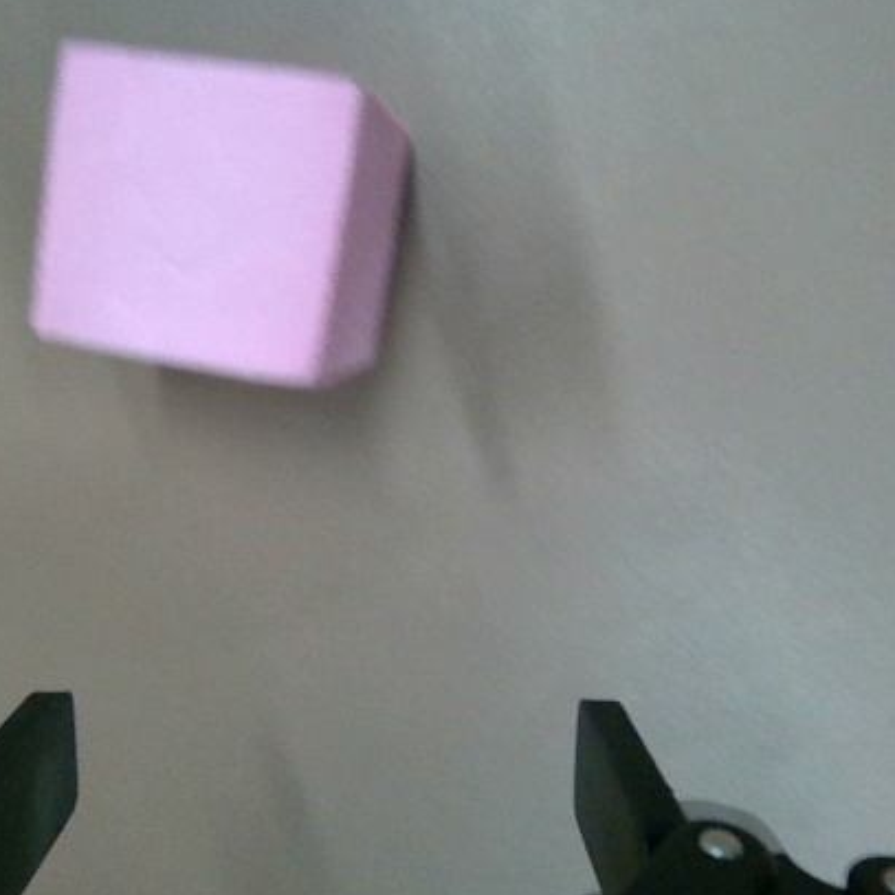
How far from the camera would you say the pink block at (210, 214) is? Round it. Estimated at 7 inches.
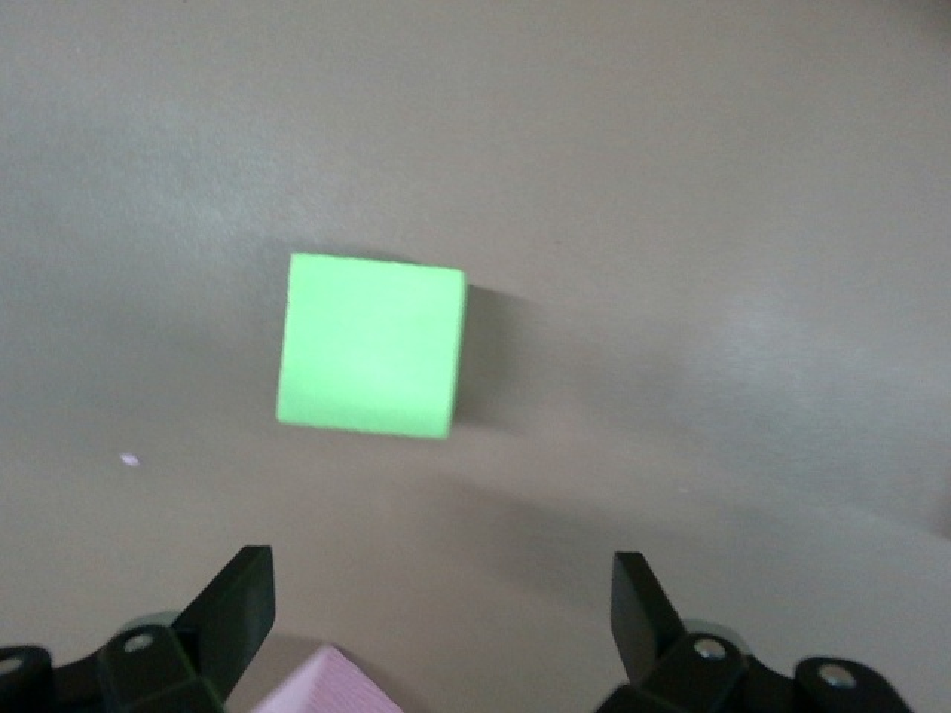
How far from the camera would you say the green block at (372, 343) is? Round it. Estimated at 8 inches.
